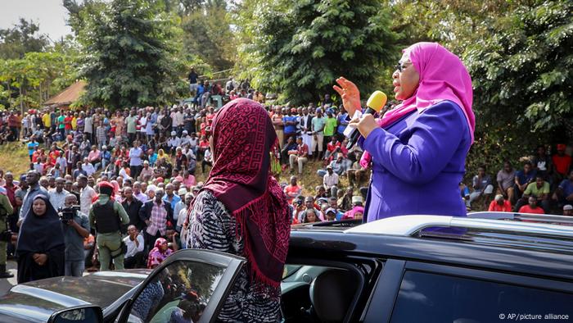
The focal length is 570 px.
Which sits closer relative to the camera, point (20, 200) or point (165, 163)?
point (20, 200)

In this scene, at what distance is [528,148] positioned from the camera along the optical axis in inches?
535

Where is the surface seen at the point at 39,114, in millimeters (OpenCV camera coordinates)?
(-11938, -2277, 27766)

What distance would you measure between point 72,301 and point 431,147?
6.32 feet

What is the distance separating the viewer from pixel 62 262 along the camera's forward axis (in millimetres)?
7988

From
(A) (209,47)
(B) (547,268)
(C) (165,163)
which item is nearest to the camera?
(B) (547,268)

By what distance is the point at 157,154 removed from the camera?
779 inches

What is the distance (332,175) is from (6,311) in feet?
40.1

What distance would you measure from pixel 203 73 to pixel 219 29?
553 inches

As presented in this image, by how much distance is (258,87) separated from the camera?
21.0m

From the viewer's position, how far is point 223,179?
2.42m

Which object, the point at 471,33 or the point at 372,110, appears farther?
the point at 471,33

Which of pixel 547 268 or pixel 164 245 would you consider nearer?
pixel 547 268

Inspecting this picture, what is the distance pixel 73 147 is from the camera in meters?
21.2

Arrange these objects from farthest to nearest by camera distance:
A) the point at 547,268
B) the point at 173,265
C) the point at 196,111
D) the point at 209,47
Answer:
1. the point at 209,47
2. the point at 196,111
3. the point at 173,265
4. the point at 547,268

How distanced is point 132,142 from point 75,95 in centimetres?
1781

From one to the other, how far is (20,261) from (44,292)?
5.37 metres

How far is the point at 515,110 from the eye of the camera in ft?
42.1

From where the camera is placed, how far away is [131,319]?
246cm

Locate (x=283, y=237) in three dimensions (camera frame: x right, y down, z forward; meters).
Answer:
(-0.01, 0.32, 2.40)

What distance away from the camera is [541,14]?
1157 cm

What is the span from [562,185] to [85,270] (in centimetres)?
957

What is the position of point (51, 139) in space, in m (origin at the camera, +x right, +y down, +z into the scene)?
(-10.64, -0.98, 25.95)
